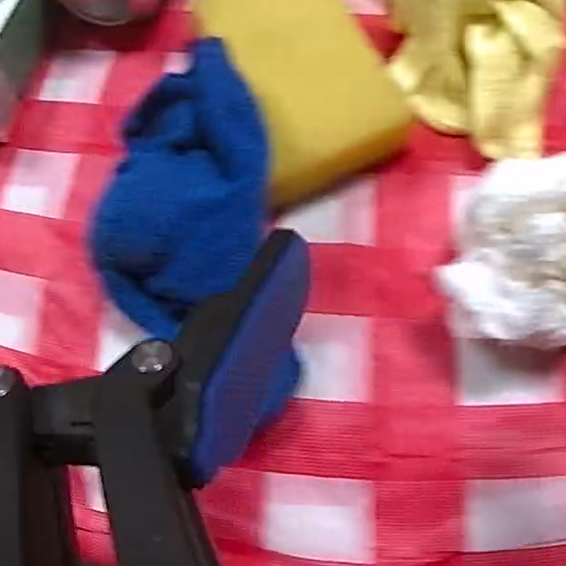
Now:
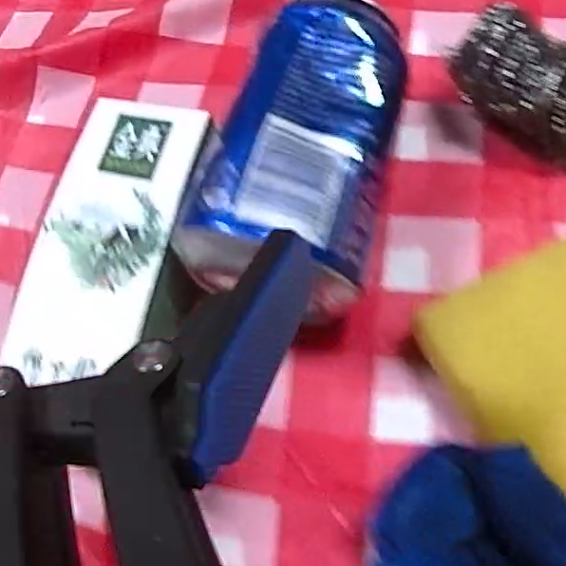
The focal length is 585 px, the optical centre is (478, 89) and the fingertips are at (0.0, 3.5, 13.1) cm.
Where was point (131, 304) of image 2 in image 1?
[7, 1]
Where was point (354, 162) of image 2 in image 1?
out of view
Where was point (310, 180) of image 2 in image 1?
out of view
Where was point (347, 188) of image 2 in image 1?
out of view
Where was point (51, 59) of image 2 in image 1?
out of view
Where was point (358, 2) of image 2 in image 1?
out of view
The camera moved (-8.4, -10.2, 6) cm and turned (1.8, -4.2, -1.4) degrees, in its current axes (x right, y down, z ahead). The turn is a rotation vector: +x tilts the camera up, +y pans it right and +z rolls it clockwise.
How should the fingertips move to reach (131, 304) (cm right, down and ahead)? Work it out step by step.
Match in image 1: (7, 1)
Lens distortion: too large to triangulate
Depth by eye ≈ 14.5 cm
Right of the camera ≈ -10.4 cm
Down from the camera ≈ 6.5 cm
From the fingertips = (right, down, depth) - fingertips = (-10.4, 6.5, 14.5) - (0.0, 3.5, 13.1) = (-10.4, 3.0, 1.4) cm
Would the fingertips close on that exact spot? no
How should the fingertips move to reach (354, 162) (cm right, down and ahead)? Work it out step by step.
Match in image 1: out of view, so can't triangulate
Depth by eye ≈ 16.9 cm
Right of the camera = (x - centre x) × depth / focal length = (354 - 478) × 16.9 / 585 = -3.6 cm
Down from the camera = (y - centre y) × depth / focal length = (162 - 89) × 16.9 / 585 = 2.1 cm
From the fingertips = (right, down, depth) - fingertips = (-3.6, 2.1, 16.9) - (0.0, 3.5, 13.1) = (-3.6, -1.4, 3.8) cm
Would the fingertips close on that exact spot? no
